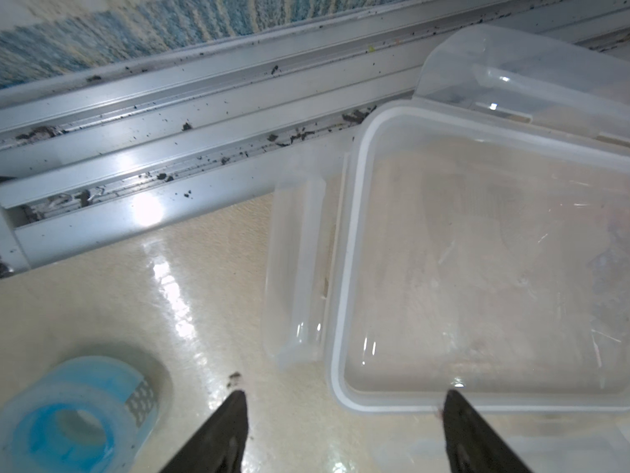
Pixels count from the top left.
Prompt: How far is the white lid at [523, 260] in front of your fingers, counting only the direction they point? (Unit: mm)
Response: Approx. 66 mm.

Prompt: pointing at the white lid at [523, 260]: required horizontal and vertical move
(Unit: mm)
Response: 94 mm to the right / 14 mm up.

